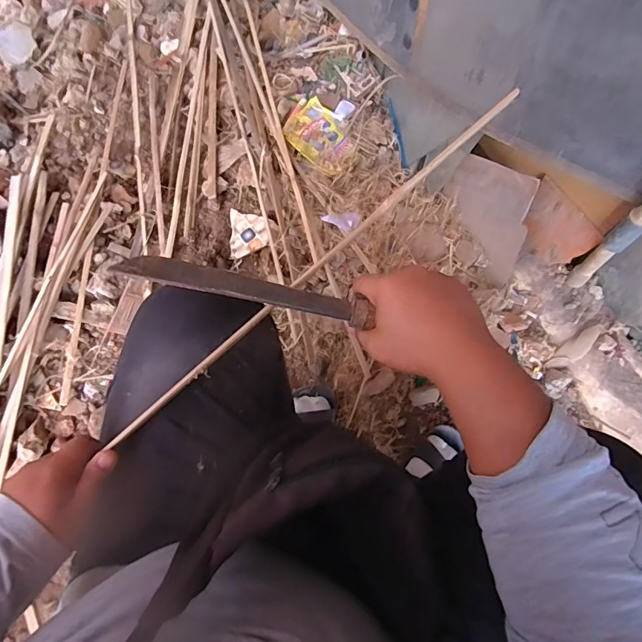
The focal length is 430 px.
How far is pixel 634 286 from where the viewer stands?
71.5 cm

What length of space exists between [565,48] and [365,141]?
1.427 feet

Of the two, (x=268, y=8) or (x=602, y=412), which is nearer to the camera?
(x=602, y=412)

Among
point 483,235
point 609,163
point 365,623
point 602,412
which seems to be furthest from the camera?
point 483,235

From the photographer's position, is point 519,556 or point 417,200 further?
point 417,200

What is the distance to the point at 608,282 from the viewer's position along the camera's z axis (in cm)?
75.8

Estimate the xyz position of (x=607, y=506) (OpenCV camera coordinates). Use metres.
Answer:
(0.175, 0.113, 0.261)

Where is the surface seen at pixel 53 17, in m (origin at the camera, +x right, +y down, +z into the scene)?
(-0.690, -0.784, 1.105)

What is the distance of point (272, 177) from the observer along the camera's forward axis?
89.5 centimetres

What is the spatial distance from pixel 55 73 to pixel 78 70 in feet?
0.18

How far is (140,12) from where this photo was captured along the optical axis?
3.633ft

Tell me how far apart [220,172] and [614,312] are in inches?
32.31

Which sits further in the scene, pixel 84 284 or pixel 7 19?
pixel 7 19

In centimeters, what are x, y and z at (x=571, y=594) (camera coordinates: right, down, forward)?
(14.8, 16.2, 25.2)

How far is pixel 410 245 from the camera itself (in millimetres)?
866

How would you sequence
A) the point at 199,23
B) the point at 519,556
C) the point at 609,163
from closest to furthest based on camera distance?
the point at 519,556, the point at 609,163, the point at 199,23

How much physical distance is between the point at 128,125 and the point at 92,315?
0.48m

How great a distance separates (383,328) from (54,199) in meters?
0.87

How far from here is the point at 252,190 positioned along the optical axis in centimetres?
92.6

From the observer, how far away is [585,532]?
0.26 metres

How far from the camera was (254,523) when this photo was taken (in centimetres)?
27.4

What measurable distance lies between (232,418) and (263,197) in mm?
593

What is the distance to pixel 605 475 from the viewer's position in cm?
27.6
